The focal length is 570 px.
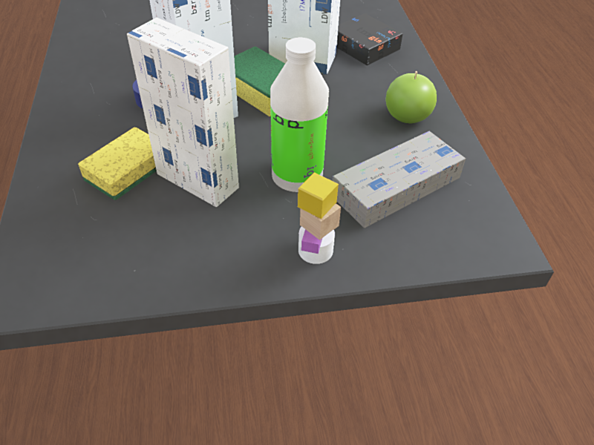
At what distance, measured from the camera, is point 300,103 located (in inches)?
23.15

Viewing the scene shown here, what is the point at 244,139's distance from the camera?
743mm

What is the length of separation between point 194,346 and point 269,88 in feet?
3.22

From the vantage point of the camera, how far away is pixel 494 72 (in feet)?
8.24

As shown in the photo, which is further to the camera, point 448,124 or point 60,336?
point 448,124

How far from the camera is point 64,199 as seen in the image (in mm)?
663

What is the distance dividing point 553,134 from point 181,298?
6.677 ft

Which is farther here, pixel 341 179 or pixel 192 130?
pixel 341 179

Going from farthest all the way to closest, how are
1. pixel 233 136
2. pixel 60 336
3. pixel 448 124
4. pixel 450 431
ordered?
pixel 450 431 > pixel 448 124 > pixel 233 136 > pixel 60 336

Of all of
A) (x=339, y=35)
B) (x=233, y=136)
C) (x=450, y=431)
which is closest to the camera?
(x=233, y=136)

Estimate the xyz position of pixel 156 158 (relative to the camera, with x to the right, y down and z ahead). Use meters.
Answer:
(-0.166, -0.076, 0.673)

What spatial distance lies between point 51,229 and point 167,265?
144 millimetres

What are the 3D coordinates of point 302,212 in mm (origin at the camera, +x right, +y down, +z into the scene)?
(6, -10, 568)

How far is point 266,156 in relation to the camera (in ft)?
2.37

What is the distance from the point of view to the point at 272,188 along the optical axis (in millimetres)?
682

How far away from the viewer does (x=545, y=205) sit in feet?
6.41

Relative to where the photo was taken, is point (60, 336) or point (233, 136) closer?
point (60, 336)

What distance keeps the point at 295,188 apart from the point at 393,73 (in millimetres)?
299

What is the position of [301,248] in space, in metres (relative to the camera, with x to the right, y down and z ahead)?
(0.004, 0.028, 0.602)

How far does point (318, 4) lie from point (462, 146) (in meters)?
0.28

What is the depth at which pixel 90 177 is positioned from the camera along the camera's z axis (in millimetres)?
665

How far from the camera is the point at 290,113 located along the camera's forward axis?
1.956 ft

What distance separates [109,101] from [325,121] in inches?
13.50
